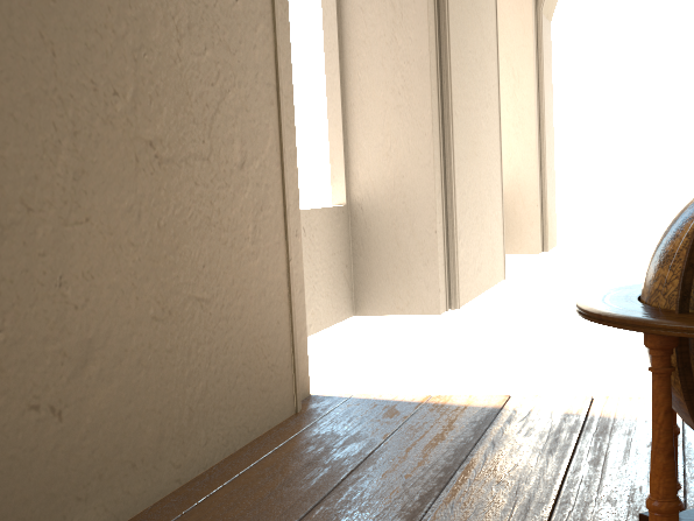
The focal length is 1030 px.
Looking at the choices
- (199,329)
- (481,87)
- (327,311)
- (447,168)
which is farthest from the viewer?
(481,87)

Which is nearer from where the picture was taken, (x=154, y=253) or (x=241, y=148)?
(x=154, y=253)

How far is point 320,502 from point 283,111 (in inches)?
102

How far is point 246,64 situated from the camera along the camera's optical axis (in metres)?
5.64

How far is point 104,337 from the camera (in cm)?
421

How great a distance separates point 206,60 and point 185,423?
5.82 feet

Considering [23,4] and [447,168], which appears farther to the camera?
[447,168]

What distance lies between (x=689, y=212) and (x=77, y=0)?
254cm

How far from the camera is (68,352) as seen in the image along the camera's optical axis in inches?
156

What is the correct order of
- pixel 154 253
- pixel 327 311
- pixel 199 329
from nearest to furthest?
pixel 154 253 → pixel 199 329 → pixel 327 311

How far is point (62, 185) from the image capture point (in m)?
3.97

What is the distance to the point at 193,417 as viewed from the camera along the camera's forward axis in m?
4.93

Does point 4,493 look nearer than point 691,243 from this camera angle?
No

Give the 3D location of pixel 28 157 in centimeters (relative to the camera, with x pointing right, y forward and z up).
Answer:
(-112, 377, 36)

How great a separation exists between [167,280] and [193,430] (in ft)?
2.45

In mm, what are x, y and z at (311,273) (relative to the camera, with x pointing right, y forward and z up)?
(-319, 9439, -119)

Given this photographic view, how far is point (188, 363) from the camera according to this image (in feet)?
16.0

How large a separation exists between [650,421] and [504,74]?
12959 millimetres

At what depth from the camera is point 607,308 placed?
2.75 metres

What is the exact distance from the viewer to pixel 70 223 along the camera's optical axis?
4009 millimetres

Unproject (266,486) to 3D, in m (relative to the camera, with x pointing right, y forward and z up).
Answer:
(-0.37, 4.69, -1.03)

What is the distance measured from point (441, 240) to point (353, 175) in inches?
43.8

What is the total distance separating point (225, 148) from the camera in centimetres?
536
